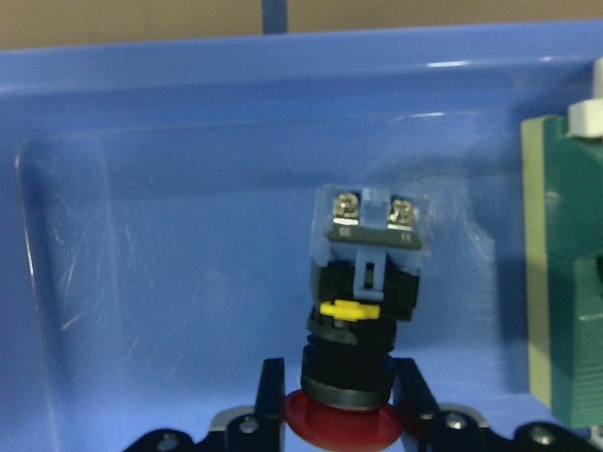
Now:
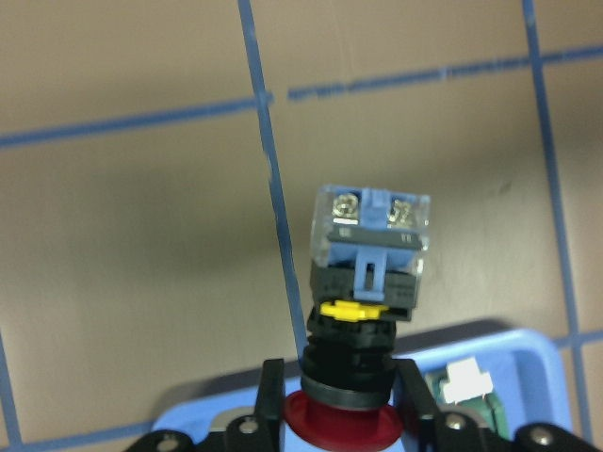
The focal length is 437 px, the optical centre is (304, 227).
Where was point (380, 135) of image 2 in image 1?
out of view
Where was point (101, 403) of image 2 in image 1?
out of view
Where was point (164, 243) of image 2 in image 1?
out of view
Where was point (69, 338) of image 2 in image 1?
out of view
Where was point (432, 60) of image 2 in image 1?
out of view
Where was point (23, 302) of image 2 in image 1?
out of view
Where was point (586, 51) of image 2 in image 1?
out of view
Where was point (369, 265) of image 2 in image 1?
moved
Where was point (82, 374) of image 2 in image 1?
out of view
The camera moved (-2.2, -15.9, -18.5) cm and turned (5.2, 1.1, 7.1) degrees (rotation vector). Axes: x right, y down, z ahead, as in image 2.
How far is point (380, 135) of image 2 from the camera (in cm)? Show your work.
Same point in image 1: out of view, so can't triangulate
Estimated depth ≈ 36.8 cm
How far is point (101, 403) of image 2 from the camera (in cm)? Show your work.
Same point in image 1: out of view, so can't triangulate
Estimated depth ≈ 35.3 cm
